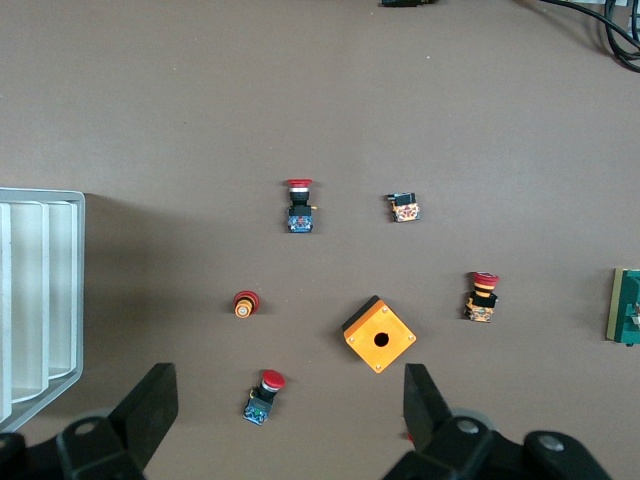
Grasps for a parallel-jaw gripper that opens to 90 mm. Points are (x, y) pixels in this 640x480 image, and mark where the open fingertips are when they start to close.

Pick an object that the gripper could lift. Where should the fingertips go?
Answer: [[473, 323], [485, 268]]

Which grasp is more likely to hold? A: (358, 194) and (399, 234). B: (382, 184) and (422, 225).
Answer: B

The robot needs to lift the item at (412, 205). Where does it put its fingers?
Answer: [[384, 210], [419, 203]]

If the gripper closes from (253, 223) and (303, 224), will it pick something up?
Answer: No

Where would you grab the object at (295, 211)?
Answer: [[283, 206], [317, 206]]

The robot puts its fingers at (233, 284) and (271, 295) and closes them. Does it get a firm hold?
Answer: No

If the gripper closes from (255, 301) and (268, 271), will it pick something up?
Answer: No

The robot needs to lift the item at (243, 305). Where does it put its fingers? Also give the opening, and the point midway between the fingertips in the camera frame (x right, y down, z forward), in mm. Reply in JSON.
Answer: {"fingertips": [[228, 297], [265, 310]], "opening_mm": 59, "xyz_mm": [-114, 90, 582]}

